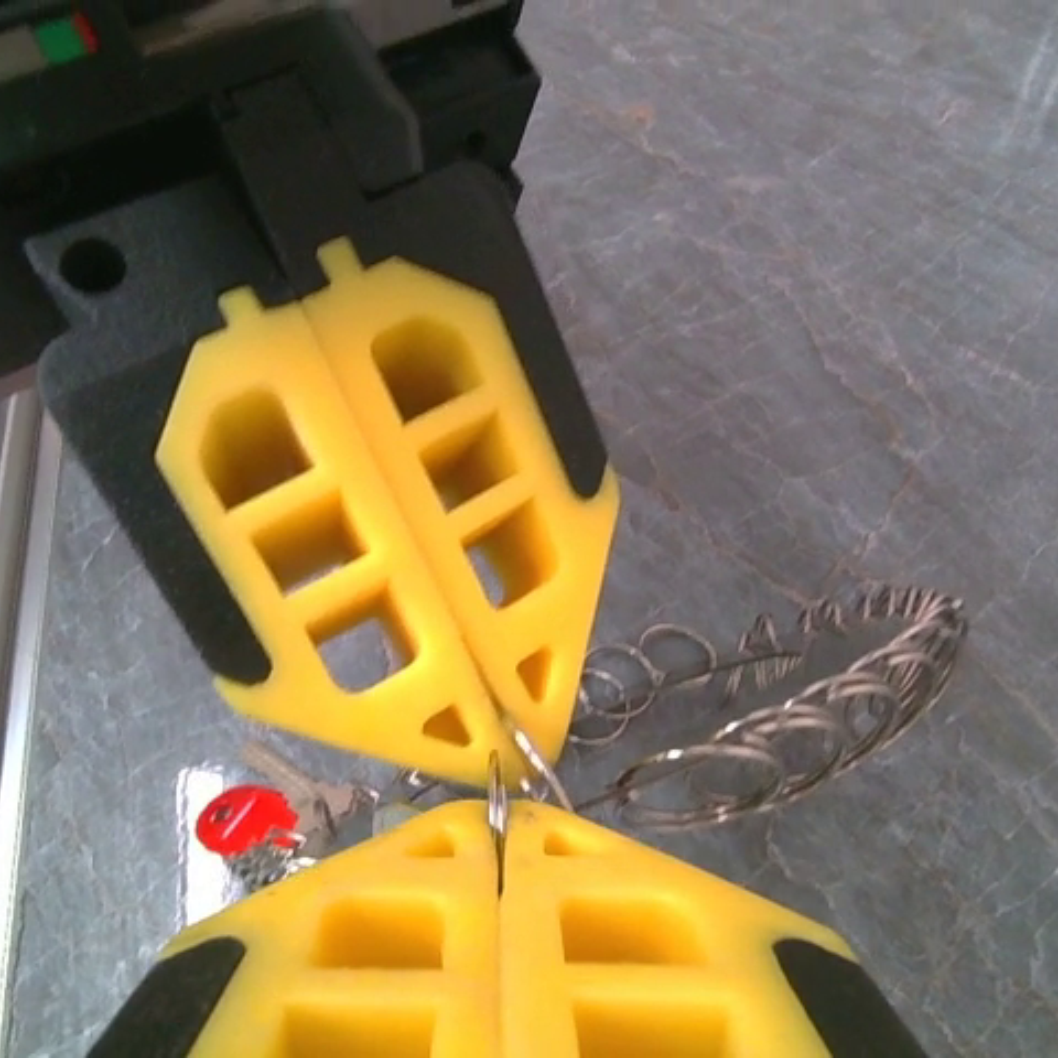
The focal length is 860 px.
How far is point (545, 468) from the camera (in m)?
0.099
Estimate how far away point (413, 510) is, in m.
0.093
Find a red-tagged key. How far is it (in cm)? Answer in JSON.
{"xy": [250, 816], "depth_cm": 23.9}
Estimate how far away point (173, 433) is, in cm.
8.4
